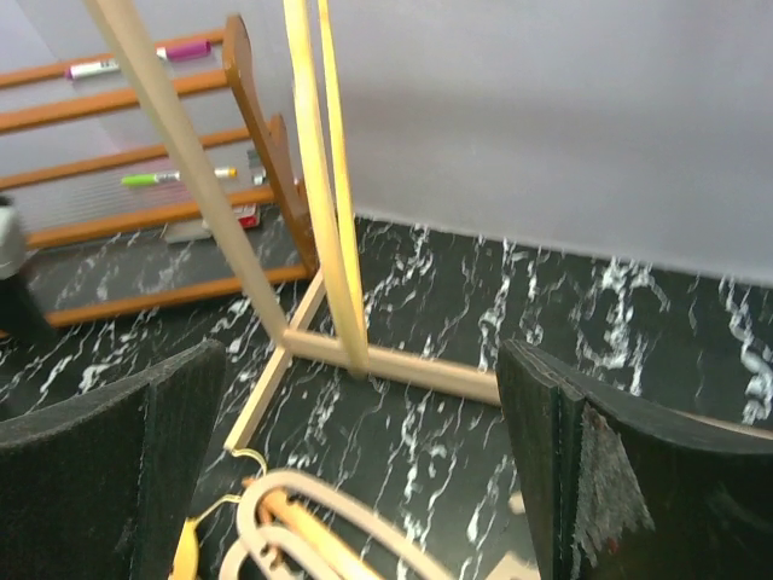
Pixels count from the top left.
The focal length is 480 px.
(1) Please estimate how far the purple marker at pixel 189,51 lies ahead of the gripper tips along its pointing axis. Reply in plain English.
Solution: Looking down the gripper's axis, the fingertips are behind the purple marker at pixel 189,51 by 15.1 in.
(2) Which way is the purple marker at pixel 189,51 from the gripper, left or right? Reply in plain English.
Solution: In this image, the purple marker at pixel 189,51 sits on the gripper's left.
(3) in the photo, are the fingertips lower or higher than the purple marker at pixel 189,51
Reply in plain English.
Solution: The fingertips are lower in the photo.
